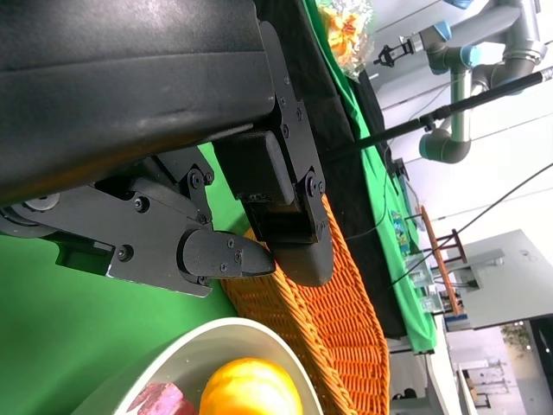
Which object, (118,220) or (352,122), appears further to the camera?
(352,122)

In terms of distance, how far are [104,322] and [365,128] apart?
868 mm

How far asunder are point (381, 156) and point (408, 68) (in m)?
0.659

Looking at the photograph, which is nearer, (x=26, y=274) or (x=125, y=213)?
(x=125, y=213)

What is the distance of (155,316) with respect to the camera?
25.8cm

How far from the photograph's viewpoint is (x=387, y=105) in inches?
73.46

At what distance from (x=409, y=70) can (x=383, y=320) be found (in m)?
1.142

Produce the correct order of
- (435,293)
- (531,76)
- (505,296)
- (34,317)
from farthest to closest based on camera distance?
1. (505,296)
2. (435,293)
3. (531,76)
4. (34,317)

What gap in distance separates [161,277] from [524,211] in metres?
2.307

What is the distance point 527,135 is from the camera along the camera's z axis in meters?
1.818

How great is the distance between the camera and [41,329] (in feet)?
0.618

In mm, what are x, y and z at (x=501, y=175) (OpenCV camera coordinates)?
(1247, -184, 1904)

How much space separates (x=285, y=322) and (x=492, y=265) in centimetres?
147.5

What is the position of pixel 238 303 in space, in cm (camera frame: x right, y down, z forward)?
(-4.4, 9.5, 33.9)

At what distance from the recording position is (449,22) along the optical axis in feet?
5.312

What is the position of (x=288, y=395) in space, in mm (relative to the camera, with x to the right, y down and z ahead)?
(3, 111, 198)

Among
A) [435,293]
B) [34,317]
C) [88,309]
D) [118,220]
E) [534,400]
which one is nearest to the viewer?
[118,220]

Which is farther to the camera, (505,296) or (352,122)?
(505,296)

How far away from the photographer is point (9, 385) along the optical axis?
6.63 inches

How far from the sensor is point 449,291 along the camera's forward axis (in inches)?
42.97

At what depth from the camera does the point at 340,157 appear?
864 millimetres

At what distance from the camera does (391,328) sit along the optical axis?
102.2 centimetres

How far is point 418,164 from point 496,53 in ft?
2.278
